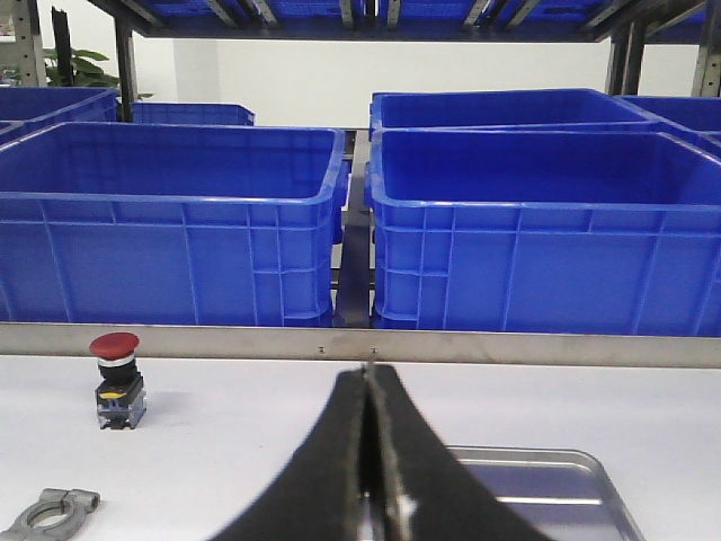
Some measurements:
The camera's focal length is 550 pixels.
distance from camera to the silver-grey tray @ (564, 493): 40.0 cm
alignment offset from the gripper axis to the silver-grey tray: right: 14.4 cm, down: 22.7 cm
